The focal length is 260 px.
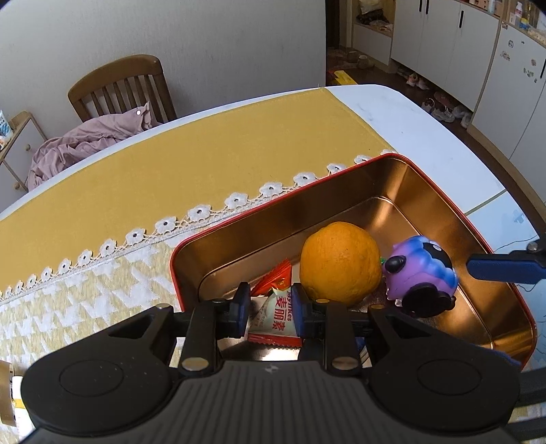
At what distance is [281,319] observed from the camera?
0.456 ft

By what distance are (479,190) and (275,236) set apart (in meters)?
0.251

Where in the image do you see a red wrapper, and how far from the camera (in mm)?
(276, 278), 155 mm

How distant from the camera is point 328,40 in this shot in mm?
2186

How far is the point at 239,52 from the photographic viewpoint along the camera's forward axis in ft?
2.715

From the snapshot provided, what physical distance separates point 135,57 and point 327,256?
2.726 feet

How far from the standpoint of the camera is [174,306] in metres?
0.187

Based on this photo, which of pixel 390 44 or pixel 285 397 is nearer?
pixel 285 397

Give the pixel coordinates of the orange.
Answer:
(341, 261)

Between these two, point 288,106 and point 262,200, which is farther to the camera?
point 288,106

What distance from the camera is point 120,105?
75.4 cm

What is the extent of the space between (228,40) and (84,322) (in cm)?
99.8

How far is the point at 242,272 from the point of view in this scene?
187mm

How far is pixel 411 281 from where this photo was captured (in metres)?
0.128

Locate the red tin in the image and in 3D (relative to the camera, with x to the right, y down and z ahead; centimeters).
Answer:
(426, 200), at (11.7, -2.1, 16.6)

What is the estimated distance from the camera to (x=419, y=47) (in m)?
1.405

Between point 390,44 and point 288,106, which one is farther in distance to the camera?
point 390,44

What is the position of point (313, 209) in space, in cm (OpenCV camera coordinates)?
(3.0, -1.4, 18.2)

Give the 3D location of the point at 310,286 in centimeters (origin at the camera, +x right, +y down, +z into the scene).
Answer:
(2.2, 3.3, 14.2)

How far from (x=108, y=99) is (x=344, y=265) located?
1014 mm
